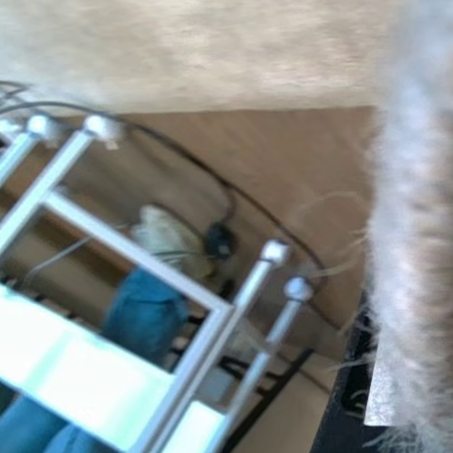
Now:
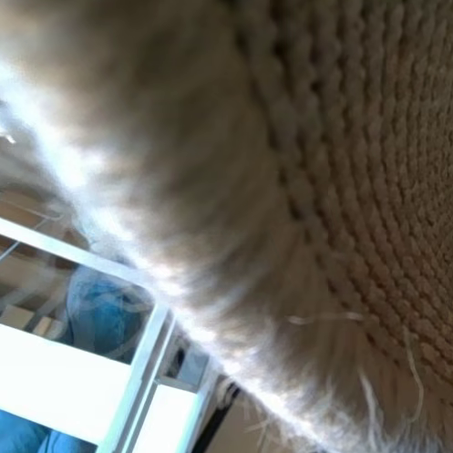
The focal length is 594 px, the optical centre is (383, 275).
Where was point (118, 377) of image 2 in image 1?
[155, 385]
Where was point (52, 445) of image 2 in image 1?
[71, 442]
